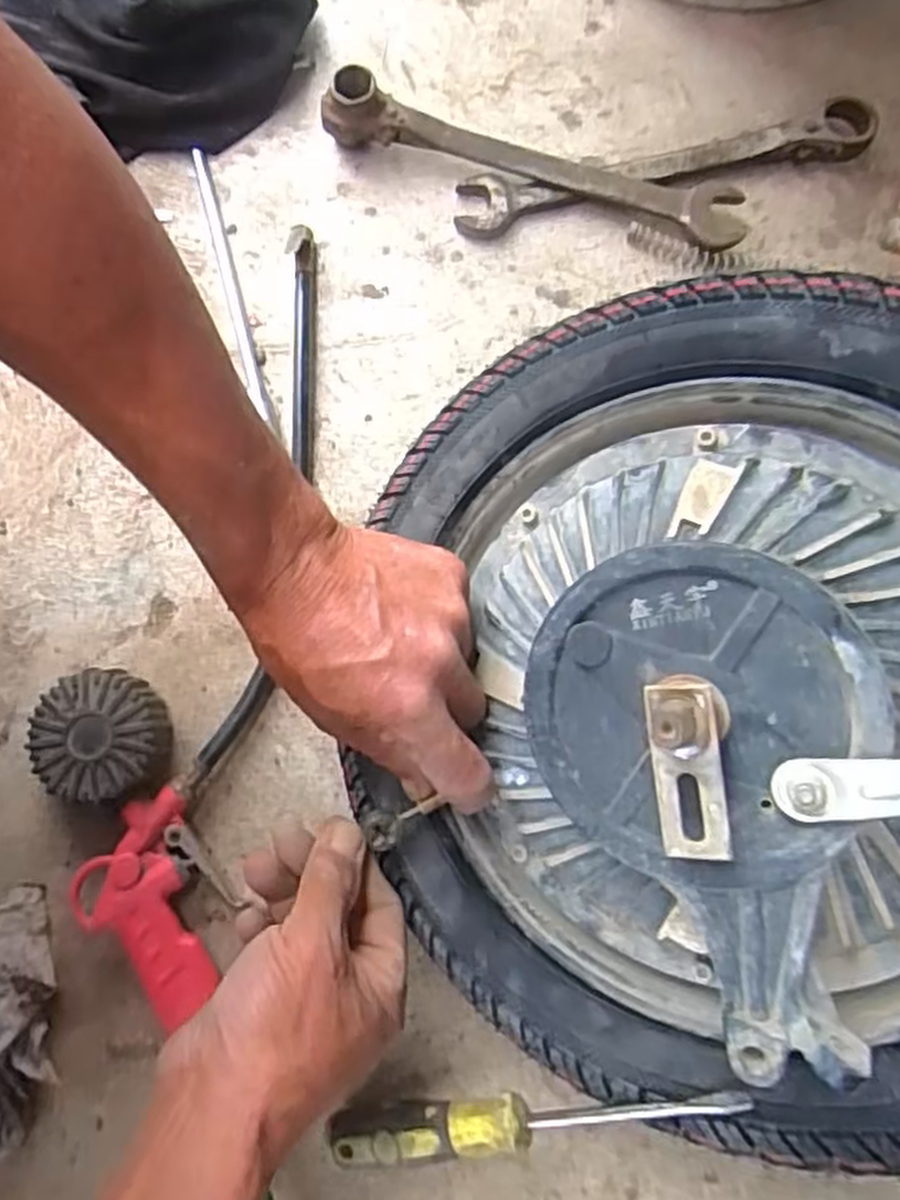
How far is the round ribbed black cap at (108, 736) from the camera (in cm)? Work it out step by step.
Opposite edges: (26, 736), (174, 736)
Actual size across the line of sight: about 8.1 cm
Size in the image = 174 - 26 = 148 px
Focal length: about 830 px
Depth = focal length * actual size / size in the image = 830 * 8.1 / 148 = 45.4 cm
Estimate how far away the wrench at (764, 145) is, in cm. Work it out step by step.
Opposite edges: (457, 213), (880, 121)
Actual size across the line of sight: about 28.4 cm
Size in the image = sqrt((880 - 457)^2 + (213 - 121)^2) = 433 px
Depth = focal length * actual size / size in the image = 830 * 28.4 / 433 = 54.4 cm
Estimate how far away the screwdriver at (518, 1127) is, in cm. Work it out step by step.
Opposite edges: (327, 1141), (750, 1097)
Actual size across the line of sight: about 18.4 cm
Size in the image = sqrt((750 - 327)^2 + (1141 - 1097)^2) = 425 px
Depth = focal length * actual size / size in the image = 830 * 18.4 / 425 = 35.9 cm
